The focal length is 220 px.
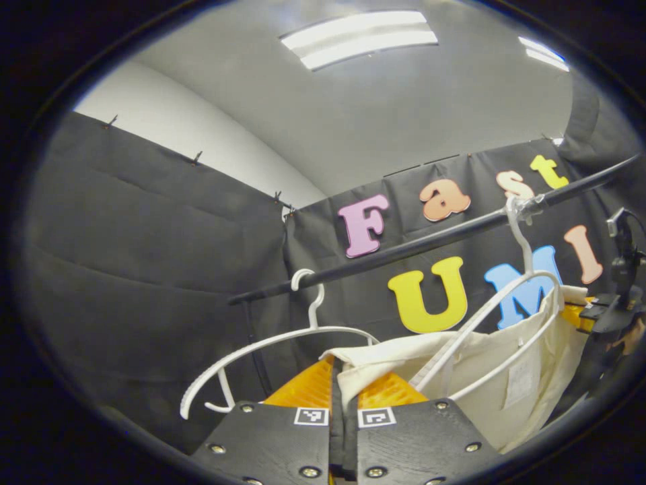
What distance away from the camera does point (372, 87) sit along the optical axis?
129.9cm

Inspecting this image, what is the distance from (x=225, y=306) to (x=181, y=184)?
644 mm

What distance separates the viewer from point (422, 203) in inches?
37.48

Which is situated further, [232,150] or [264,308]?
[232,150]

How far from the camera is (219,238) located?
35.20 inches

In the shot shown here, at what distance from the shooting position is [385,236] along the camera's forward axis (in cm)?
99.5

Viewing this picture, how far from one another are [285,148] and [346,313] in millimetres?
1798

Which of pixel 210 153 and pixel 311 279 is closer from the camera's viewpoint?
pixel 311 279

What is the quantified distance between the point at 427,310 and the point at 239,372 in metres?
0.781

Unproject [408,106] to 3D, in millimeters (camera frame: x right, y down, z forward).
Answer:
(717, -1375, 1428)

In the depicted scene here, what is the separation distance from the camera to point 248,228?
42.75 inches

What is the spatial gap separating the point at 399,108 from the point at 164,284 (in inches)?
83.38

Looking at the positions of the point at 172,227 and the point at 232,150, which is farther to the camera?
the point at 232,150

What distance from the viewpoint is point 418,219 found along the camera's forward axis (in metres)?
0.925

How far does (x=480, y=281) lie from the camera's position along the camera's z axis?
643mm

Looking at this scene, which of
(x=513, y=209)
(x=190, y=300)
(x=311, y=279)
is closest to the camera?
(x=513, y=209)

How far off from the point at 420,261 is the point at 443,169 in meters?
0.599

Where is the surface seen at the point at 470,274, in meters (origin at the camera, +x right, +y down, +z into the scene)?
(0.559, 0.140, 0.677)

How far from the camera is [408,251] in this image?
22.7 cm

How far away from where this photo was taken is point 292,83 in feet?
4.151

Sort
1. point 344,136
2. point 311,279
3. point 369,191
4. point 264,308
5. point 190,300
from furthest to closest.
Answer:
point 344,136, point 369,191, point 264,308, point 190,300, point 311,279

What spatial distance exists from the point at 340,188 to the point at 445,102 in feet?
5.338

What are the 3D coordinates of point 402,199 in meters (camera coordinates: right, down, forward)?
(0.399, -0.247, 1.013)
